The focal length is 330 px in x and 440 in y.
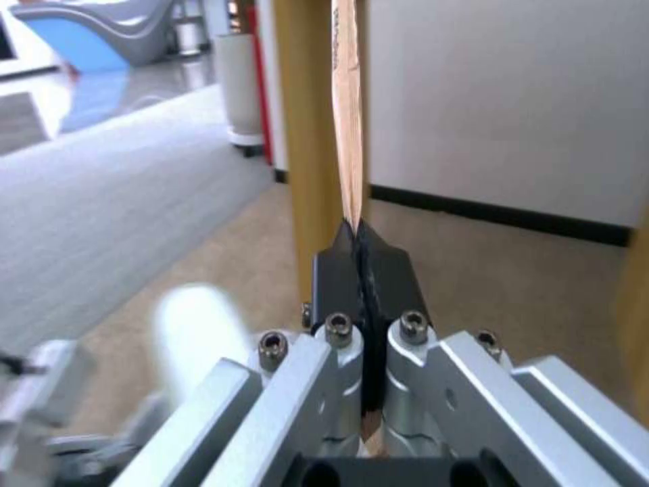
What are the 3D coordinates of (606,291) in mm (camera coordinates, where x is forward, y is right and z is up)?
(884, 766, -100)

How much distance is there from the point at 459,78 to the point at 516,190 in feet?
1.15

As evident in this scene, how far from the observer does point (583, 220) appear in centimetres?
105.5

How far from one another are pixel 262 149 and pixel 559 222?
1.49 metres

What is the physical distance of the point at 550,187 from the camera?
42.18 inches

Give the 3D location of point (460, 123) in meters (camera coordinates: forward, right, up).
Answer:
(1.137, 0.470, 0.310)

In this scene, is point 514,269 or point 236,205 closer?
point 514,269

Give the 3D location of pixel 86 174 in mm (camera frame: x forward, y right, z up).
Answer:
(1937, -1411, 303)

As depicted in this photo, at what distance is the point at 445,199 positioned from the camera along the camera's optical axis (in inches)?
49.12

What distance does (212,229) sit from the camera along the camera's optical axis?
1337 millimetres

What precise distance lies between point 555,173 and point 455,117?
341 mm

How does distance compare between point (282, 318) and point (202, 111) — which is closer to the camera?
point (282, 318)

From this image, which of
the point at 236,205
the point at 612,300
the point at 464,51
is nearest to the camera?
the point at 612,300

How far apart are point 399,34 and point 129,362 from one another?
1.13 meters

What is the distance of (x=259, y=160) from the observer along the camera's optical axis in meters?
1.85

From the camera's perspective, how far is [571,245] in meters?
1.04

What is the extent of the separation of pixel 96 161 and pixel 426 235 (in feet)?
6.80

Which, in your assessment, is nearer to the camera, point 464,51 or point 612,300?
point 612,300

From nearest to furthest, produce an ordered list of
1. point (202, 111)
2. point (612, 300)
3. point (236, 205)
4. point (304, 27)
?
point (304, 27) → point (612, 300) → point (236, 205) → point (202, 111)

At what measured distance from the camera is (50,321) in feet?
3.34

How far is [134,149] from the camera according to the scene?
2.21 meters

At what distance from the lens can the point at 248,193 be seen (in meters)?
1.54

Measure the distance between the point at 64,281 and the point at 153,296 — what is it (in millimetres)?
389
